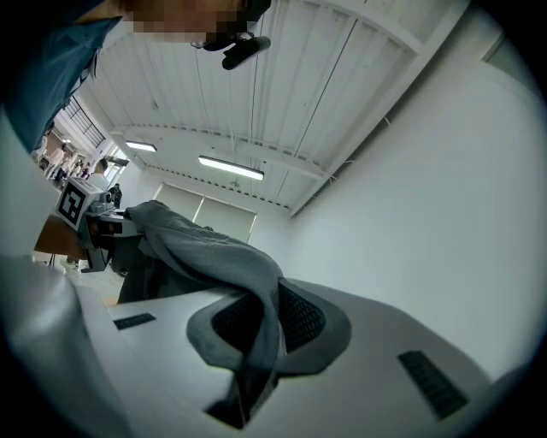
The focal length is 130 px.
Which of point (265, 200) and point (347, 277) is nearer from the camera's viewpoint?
point (347, 277)

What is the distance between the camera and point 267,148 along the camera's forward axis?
182.1 cm

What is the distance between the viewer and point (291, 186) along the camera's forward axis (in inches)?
102.37

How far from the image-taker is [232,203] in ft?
11.46

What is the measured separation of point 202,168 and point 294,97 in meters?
2.63

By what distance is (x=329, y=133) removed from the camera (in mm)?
1330

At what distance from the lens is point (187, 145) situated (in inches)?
83.91

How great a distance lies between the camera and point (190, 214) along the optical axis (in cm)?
335.1

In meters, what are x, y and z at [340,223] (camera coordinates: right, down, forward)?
(0.764, 0.091, 1.392)

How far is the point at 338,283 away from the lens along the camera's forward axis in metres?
1.08

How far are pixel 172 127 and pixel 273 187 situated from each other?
2362 millimetres

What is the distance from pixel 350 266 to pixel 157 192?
5139 mm

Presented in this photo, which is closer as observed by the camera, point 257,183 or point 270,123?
point 270,123

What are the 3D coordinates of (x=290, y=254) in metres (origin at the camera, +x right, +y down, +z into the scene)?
(0.378, 0.923, 2.993)

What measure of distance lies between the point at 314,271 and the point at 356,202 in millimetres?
1052

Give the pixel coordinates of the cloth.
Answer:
(205, 248)

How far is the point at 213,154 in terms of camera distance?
2.24 meters

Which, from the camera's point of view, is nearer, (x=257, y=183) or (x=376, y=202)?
(x=376, y=202)
